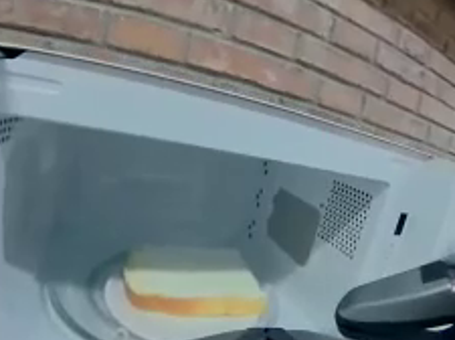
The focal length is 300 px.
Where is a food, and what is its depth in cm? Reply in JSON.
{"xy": [176, 282], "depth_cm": 28.1}
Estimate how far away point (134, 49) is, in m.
0.40
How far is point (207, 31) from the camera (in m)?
0.43
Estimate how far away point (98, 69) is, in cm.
13.7
